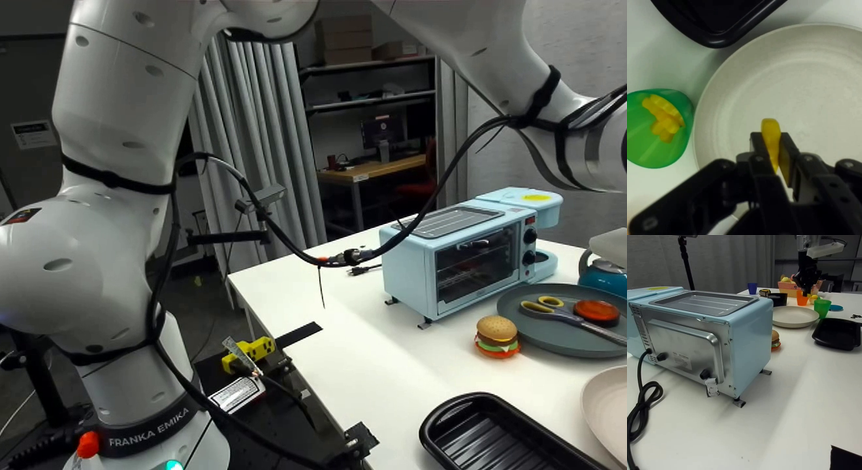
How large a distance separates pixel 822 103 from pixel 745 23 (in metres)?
0.12

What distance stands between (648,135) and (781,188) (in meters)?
0.20

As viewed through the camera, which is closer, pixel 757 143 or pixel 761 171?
pixel 761 171

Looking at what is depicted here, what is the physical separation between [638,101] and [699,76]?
0.246ft

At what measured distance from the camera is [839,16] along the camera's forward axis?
260mm

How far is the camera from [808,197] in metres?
0.11

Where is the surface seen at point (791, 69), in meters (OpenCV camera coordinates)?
(0.051, -0.053, 0.270)

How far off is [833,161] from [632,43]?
0.28 metres

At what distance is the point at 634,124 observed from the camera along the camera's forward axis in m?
0.25

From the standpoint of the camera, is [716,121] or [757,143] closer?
[757,143]

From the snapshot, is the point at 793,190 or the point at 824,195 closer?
the point at 824,195

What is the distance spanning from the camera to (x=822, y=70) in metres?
0.27

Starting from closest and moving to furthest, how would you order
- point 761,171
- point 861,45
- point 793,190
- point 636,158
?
point 761,171 → point 793,190 → point 636,158 → point 861,45

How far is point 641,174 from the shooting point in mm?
321

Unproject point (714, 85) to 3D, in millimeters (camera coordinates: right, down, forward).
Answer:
(-32, -34, 254)

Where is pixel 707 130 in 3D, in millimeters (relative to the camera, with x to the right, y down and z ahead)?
(-44, 15, 280)

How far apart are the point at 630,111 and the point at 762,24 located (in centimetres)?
17.0

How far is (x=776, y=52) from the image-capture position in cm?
25.6

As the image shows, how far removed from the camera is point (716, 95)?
0.27 metres

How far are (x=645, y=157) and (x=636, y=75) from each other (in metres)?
0.11

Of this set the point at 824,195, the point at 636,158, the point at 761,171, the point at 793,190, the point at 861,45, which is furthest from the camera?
the point at 861,45

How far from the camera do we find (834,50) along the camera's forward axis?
261mm

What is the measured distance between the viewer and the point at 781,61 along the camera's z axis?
26.5cm
